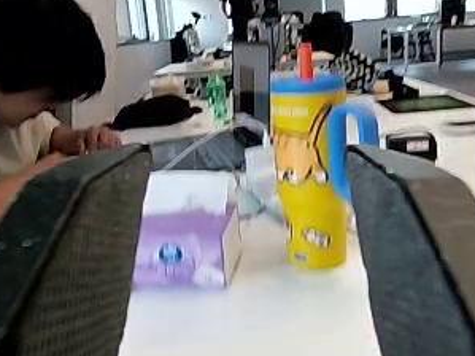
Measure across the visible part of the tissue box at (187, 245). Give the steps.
Actual size ≈ 7.8 cm
Endpoints: (187, 212), (187, 286)
Size in pixels = 286 - 212 = 74 px
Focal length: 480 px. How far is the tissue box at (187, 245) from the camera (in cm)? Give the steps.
Depth = focal length · actual size / size in pixels = 480 · 7.8 / 74 = 50.6 cm
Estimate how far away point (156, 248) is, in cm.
50.7
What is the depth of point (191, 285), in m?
0.509
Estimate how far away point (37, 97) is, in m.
0.844
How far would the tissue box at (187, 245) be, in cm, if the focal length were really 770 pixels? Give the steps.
Depth = focal length · actual size / size in pixels = 770 · 7.8 / 74 = 81.2 cm
